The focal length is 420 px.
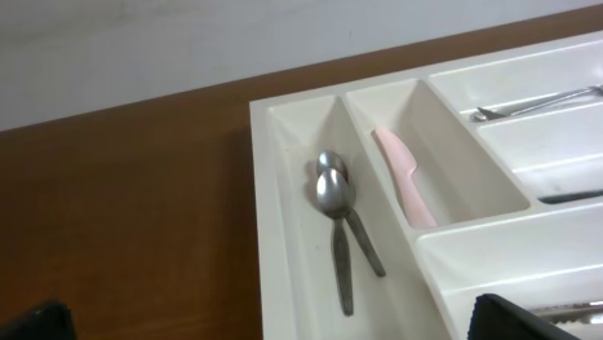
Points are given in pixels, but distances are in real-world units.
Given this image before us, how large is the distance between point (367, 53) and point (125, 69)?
13.67 inches

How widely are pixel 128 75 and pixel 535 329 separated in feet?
1.997

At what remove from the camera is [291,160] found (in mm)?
420

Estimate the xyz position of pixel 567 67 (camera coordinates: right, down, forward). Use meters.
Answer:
(0.266, -0.102, 0.434)

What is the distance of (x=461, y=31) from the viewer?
2.031ft

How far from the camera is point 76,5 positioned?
1.727 feet

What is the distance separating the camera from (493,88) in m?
0.436

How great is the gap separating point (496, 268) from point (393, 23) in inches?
16.55

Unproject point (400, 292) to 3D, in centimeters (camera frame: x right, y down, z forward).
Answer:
(6.3, 7.8, 27.0)

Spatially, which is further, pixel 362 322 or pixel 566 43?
pixel 566 43

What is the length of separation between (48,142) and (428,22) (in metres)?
0.553

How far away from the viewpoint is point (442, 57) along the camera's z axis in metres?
0.565

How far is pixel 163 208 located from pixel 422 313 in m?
0.259

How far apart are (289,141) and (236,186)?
0.235ft

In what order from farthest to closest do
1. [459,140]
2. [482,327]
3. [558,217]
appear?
1. [459,140]
2. [558,217]
3. [482,327]

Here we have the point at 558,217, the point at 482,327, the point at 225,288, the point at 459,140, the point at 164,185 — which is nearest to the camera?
the point at 482,327

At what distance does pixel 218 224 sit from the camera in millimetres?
368

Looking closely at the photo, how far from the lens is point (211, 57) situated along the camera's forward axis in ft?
1.932

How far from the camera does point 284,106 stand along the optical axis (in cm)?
41.9

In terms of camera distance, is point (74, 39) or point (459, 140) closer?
point (459, 140)

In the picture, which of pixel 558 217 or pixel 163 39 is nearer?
pixel 558 217

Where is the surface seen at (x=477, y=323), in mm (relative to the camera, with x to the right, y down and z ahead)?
(39, 34, 96)

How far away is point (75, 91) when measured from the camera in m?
0.587
